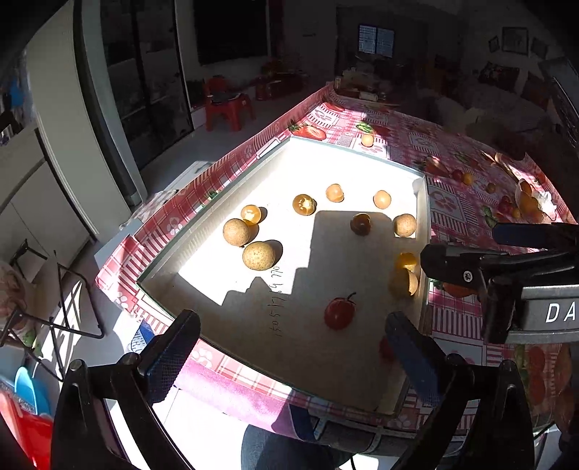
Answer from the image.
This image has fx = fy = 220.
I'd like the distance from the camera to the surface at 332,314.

0.16 meters

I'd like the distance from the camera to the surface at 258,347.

0.15 meters

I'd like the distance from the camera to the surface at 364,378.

0.13 meters

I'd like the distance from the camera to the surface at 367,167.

0.28 meters

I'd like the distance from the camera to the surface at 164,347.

0.07 meters

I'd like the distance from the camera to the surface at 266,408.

0.12 meters

